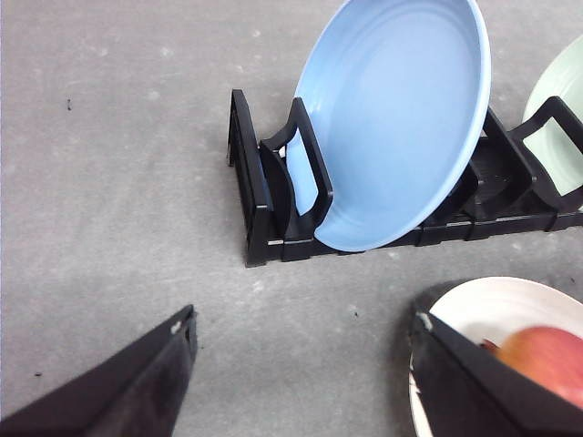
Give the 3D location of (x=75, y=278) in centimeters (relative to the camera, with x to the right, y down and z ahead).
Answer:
(-16.5, 4.3, 30.0)

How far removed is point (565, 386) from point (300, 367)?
0.163 metres

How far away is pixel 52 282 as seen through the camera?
0.296m

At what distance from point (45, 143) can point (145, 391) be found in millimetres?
350

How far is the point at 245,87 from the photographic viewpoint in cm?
45.8

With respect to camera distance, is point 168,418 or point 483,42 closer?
point 168,418

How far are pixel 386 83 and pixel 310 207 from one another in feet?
0.376

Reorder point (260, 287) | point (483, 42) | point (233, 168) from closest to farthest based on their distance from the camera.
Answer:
point (483, 42) → point (260, 287) → point (233, 168)

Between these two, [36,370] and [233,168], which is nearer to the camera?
[36,370]

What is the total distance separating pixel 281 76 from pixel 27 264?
1.048ft

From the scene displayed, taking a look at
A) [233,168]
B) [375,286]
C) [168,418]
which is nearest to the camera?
[168,418]

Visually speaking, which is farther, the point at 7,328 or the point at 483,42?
the point at 7,328

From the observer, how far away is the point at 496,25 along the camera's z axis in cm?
64.1

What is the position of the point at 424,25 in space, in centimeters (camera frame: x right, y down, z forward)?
(8.4, -13.3, 28.8)

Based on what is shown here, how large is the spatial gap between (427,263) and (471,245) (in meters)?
0.054

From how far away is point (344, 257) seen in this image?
356mm

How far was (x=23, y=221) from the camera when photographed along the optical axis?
0.318 metres

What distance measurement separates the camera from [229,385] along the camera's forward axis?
27.9cm

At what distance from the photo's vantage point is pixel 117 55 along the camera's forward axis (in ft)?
1.470

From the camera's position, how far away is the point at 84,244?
1.038 feet

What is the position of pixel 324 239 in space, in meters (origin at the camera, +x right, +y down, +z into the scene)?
(0.017, 0.017, 0.322)

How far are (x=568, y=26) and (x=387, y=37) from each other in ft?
1.822

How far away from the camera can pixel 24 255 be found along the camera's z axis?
303 mm
